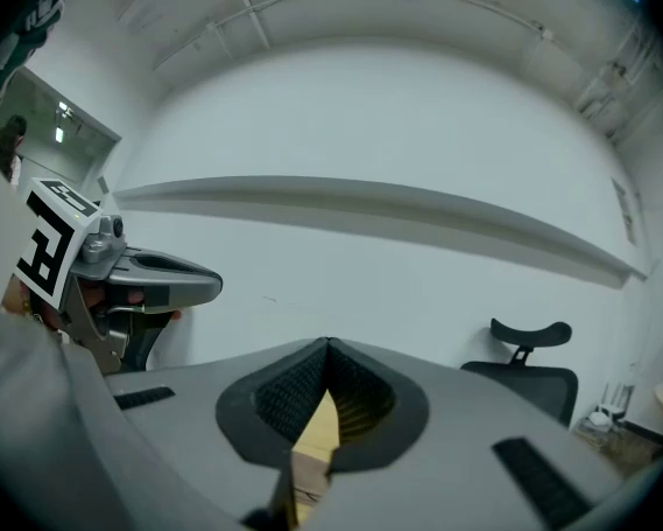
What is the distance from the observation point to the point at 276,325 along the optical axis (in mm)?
704

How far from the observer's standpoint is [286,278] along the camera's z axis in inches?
28.29

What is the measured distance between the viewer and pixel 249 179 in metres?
0.659

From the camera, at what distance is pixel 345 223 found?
2.308 ft

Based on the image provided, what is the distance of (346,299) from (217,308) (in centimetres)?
61.7

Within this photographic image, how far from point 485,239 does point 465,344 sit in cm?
44.0

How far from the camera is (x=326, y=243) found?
70.7 cm

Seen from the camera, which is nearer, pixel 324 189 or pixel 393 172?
pixel 393 172

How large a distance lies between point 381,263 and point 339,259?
0.163 m

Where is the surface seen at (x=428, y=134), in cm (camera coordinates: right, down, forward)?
(38.8, -51.3, 54.7)

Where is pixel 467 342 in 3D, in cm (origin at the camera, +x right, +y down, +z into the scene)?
(54.4, 31.5, 58.2)

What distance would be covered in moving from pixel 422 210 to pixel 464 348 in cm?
58.6

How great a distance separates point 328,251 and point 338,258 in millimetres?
51

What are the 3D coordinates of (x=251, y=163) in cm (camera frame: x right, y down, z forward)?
(-34.0, -42.5, 63.9)

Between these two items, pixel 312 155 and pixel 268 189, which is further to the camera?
pixel 268 189

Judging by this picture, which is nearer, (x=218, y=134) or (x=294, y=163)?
(x=294, y=163)

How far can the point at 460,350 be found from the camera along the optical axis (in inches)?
22.99

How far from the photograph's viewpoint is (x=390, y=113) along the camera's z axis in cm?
58.4

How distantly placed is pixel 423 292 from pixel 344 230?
1.291 ft

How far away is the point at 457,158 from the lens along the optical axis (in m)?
0.519

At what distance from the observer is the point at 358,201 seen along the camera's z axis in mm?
704
